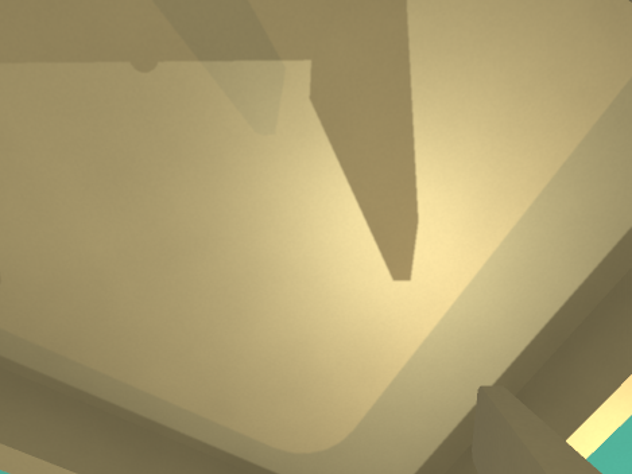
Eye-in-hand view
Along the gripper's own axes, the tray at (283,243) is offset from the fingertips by 0.9 centimeters to the right, 2.4 centimeters up and 3.6 centimeters forward.
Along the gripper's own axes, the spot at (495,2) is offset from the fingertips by 5.1 centimeters to the right, 7.5 centimeters up and 2.9 centimeters forward.
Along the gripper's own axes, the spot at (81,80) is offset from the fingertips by 3.2 centimeters to the left, 6.0 centimeters up and 3.0 centimeters forward.
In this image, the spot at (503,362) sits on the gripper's right.
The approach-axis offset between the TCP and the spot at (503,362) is 4.1 centimeters.
